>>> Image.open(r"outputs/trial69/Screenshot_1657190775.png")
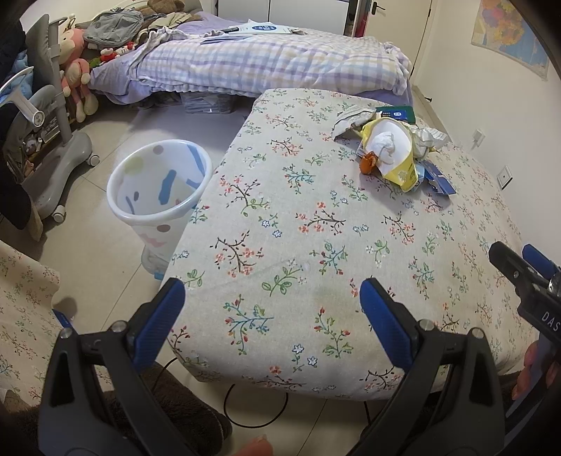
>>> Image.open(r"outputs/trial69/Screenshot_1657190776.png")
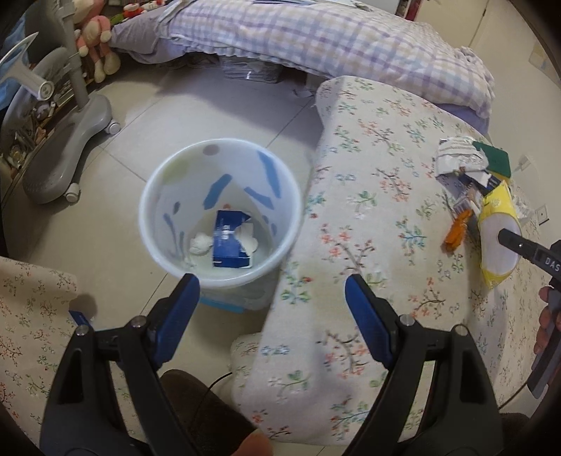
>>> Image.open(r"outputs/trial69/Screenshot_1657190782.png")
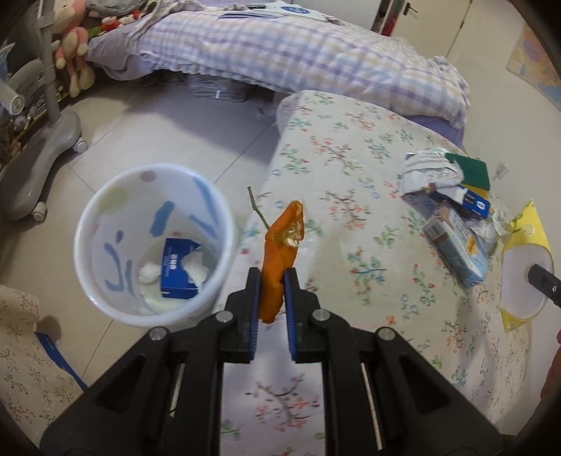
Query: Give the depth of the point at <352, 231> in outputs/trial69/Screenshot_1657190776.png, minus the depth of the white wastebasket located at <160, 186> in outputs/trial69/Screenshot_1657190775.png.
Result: -0.207 m
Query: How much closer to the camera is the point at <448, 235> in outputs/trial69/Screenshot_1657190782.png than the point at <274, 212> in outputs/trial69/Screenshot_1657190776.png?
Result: 0.137 m
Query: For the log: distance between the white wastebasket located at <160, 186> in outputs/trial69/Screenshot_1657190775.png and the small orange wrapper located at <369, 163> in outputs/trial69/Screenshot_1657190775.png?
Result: 0.405 m
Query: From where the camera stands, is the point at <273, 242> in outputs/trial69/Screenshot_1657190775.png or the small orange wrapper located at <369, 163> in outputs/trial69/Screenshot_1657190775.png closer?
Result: the point at <273, 242> in outputs/trial69/Screenshot_1657190775.png
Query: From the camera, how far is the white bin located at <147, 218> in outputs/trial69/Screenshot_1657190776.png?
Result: 0.212 m
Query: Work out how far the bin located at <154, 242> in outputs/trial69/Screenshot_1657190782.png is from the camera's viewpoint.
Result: 0.341 m
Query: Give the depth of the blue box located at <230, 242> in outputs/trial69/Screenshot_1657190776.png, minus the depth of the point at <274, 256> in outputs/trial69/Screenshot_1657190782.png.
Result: 0.251 m
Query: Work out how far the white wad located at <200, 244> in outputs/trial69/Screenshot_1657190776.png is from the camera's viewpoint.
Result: 0.364 m
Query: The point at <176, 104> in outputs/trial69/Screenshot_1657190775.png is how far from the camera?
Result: 1.038 m
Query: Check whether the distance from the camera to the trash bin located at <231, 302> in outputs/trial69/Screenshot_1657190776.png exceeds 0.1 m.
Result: yes
